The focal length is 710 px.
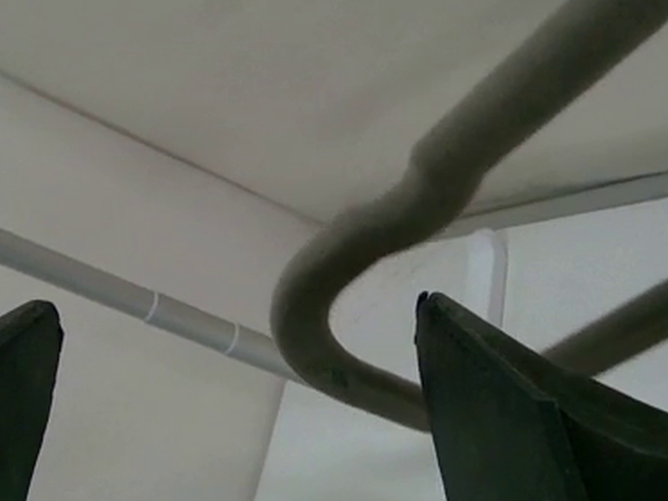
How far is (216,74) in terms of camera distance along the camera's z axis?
0.635 meters

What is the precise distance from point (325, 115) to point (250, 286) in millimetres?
309

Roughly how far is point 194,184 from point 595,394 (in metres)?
0.810

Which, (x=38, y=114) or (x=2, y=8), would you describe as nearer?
(x=2, y=8)

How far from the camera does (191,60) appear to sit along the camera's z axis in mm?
626

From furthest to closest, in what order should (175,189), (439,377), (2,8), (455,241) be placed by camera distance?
1. (175,189)
2. (455,241)
3. (2,8)
4. (439,377)

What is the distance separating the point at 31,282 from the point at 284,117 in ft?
1.103

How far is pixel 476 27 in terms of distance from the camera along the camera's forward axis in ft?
1.578

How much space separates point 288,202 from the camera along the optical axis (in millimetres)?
891

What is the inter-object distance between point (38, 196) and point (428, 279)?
43.8cm

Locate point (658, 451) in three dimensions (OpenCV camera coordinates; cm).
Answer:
(3.1, 1.9, 7.1)

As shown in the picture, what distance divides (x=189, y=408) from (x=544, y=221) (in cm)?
45.4

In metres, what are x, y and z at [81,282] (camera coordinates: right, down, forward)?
(-0.153, 0.020, 0.418)

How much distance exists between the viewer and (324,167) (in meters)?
0.767

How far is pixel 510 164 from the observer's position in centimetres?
63.5

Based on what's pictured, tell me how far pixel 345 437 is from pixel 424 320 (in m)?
0.642

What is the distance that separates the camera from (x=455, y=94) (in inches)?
22.18

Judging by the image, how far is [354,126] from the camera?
0.658 meters

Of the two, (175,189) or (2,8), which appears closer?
(2,8)

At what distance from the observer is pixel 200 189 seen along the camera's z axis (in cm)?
87.5

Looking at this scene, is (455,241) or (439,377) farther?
(455,241)

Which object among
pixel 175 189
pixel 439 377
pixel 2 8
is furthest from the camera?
pixel 175 189

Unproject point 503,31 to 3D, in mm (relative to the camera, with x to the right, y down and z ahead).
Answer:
(112, -145, 476)
